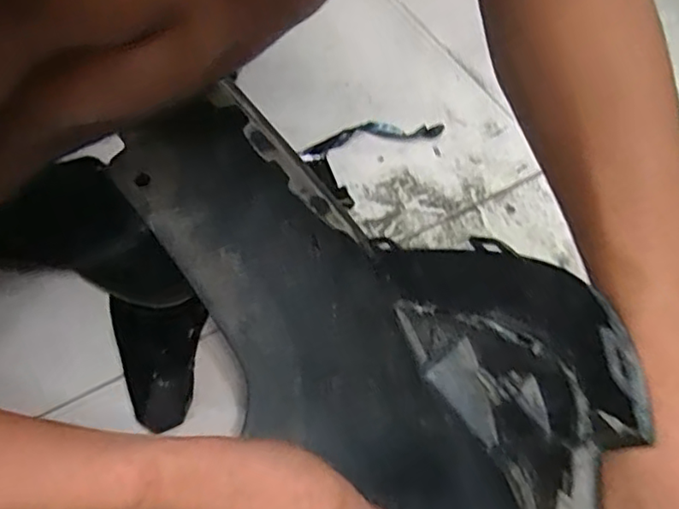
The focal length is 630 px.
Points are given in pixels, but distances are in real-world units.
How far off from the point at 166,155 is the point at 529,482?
384 millimetres

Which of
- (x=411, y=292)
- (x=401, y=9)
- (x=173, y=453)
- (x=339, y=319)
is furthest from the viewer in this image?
(x=401, y=9)

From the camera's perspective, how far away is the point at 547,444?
32.1 cm

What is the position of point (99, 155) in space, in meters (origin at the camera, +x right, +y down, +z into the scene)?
(-0.226, -0.094, 0.590)

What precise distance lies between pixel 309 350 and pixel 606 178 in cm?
27.3

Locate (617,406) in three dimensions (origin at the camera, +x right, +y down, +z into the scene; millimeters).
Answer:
(117, 64, 263)

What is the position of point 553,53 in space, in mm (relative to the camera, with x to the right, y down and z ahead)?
(99, -93, 290)

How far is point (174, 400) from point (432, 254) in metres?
0.239

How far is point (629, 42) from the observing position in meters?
0.286

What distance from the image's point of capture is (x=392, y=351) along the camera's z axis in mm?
461

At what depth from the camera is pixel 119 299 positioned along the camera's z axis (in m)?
0.541

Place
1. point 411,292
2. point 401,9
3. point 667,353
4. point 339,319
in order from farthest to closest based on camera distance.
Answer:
1. point 401,9
2. point 339,319
3. point 411,292
4. point 667,353

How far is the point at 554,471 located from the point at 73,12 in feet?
1.045

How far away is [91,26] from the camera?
11.50 inches

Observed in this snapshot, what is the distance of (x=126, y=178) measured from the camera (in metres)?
0.540

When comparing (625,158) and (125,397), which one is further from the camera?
(125,397)

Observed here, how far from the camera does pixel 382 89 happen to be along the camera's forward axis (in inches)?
27.58

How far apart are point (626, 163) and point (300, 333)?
11.21 inches

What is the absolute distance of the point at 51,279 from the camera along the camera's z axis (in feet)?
1.839

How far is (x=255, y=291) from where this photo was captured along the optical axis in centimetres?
51.1

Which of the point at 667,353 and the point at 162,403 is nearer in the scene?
the point at 667,353

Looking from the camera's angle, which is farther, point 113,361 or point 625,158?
point 113,361

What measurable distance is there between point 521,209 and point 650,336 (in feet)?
1.201
